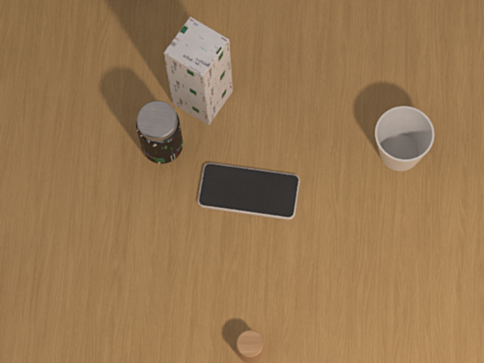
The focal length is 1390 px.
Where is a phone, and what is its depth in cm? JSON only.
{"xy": [249, 190], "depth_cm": 215.5}
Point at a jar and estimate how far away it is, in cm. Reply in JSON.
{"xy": [159, 131], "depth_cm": 207.7}
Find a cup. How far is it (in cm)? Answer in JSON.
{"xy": [403, 137], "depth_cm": 218.3}
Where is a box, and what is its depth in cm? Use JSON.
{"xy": [199, 70], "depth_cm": 201.6}
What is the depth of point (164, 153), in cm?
213.1
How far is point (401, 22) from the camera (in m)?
2.252
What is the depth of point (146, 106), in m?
2.091
